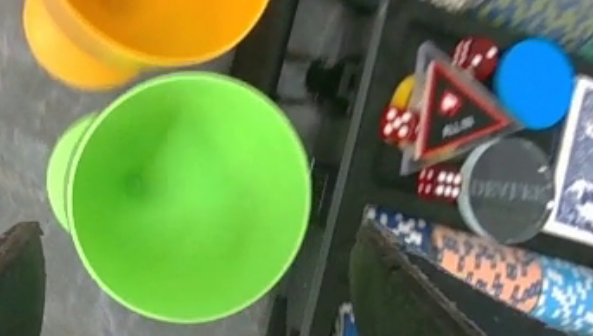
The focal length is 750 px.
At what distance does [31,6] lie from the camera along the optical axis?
0.374 meters

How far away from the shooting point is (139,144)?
0.318m

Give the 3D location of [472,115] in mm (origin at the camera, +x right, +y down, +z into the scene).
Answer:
(93, -29, 417)

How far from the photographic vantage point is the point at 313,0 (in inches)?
16.92

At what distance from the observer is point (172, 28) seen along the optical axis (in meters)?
0.317

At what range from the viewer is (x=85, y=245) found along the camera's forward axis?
244 millimetres

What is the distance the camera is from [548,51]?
43.5 centimetres

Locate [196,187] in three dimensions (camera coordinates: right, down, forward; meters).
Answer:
(-0.046, 0.009, 0.333)

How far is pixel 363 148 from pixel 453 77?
0.065 metres

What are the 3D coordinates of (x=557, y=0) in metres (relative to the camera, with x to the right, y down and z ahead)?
(0.140, -0.091, 0.423)

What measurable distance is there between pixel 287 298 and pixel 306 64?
0.129 meters

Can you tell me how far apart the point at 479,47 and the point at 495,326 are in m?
0.342

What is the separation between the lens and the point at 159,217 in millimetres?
337

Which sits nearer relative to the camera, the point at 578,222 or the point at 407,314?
the point at 407,314

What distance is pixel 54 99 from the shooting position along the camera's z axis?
385mm

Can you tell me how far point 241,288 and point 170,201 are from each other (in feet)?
0.290

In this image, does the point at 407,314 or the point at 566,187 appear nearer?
the point at 407,314

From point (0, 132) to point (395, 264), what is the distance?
1.009 feet

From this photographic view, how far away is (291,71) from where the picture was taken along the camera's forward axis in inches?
16.59

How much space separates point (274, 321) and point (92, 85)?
0.164 metres
